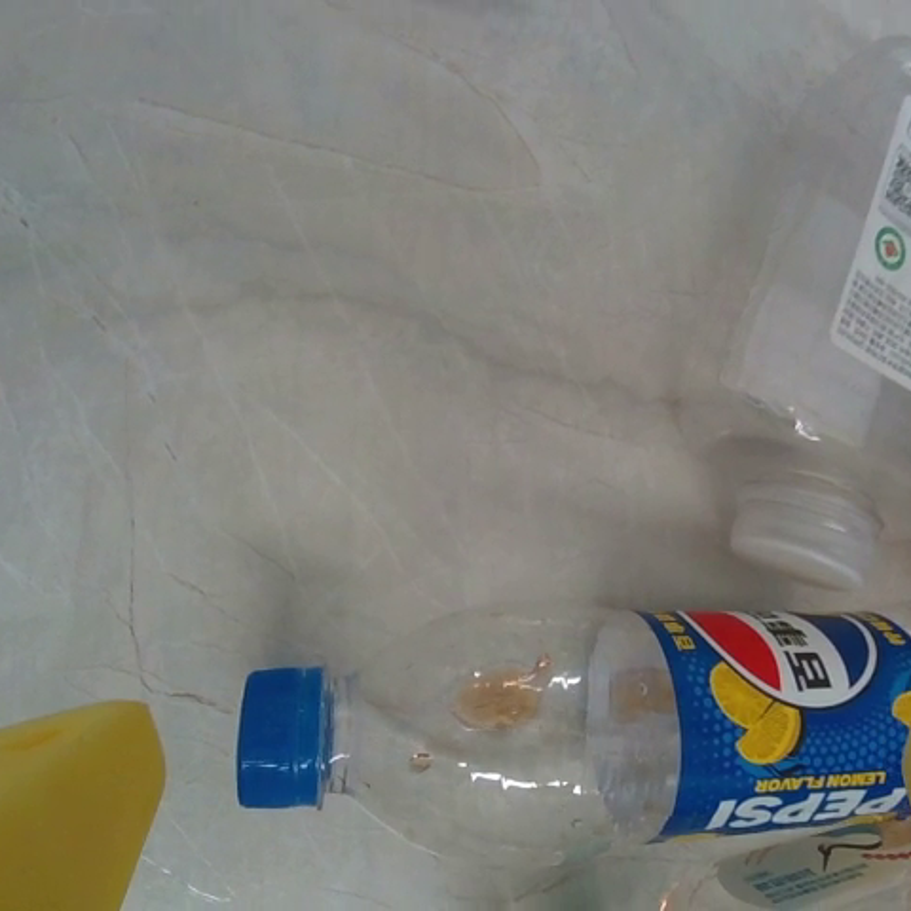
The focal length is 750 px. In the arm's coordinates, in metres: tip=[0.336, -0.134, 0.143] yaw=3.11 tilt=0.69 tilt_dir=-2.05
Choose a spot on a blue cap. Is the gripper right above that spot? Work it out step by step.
Blue cap: at (283, 739)
Going straight down, the gripper lands at: (411, 667)
Gap right in the picture ≈ -0.028 m
Gap up in the picture ≈ -0.014 m
Picture right, in the arm's axes = (cos(yaw), sin(yaw)) = (cos(3.11), sin(3.11)) = (-1.000, 0.032)
Picture up, in the arm's axes = (-sin(yaw), cos(yaw)) = (-0.032, -1.000)
Move = gap right * picture right + gap up * picture up = -0.028 * (-1.000, 0.032) + (-0.014) * (-0.032, -1.000) = (0.028, 0.013) m
Goal = tip + move = (0.336, -0.134) + (0.028, 0.013) = (0.364, -0.121) m
Distance to move = sqrt(0.028^2 + 0.013^2) = 0.031 m
Lined up (within 0.02 m)? 0.031 >= 0.02, so no
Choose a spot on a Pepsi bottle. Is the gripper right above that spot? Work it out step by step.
Pepsi bottle: at (767, 733)
Going straight down, the gripper lands at: (411, 667)
Gap right in the picture ≈ 0.080 m
Gap up in the picture ≈ -0.017 m
Picture right, in the arm's axes = (cos(yaw), sin(yaw)) = (cos(3.11), sin(3.11)) = (-1.000, 0.032)
Picture up, in the arm's axes = (-sin(yaw), cos(yaw)) = (-0.032, -1.000)
Move = gap right * picture right + gap up * picture up = 0.080 * (-1.000, 0.032) + (-0.017) * (-0.032, -1.000) = (-0.079, 0.020) m
Goal = tip + move = (0.336, -0.134) + (-0.079, 0.020) = (0.257, -0.114) m
Distance to move = sqrt((-0.079)^2 + 0.020^2) = 0.081 m
Lined up (within 0.02 m)? 0.081 >= 0.02, so no
